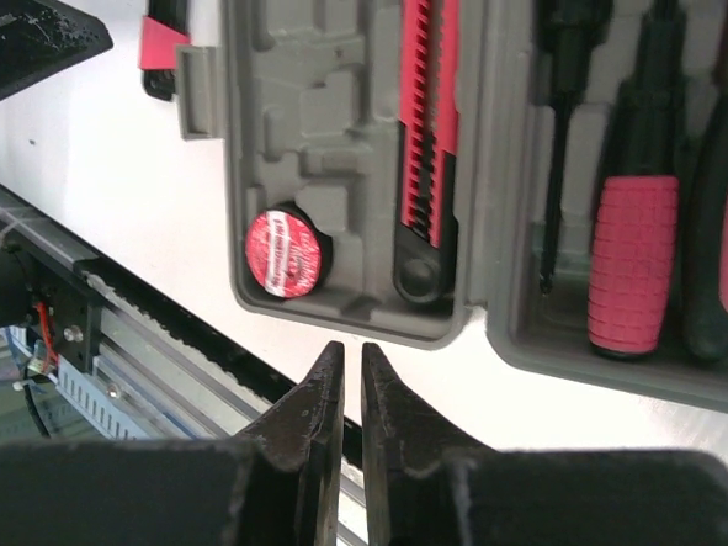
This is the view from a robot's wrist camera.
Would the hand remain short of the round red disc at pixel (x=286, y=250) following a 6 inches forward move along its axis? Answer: Nope.
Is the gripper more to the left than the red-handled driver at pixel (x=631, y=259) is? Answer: Yep.
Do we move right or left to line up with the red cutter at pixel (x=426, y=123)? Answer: right
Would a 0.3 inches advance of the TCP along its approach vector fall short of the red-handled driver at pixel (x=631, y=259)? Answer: Yep.
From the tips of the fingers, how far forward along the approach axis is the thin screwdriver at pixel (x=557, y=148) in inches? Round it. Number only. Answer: 2
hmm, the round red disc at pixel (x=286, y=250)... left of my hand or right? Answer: left
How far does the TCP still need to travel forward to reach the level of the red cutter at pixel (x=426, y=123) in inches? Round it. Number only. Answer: 3
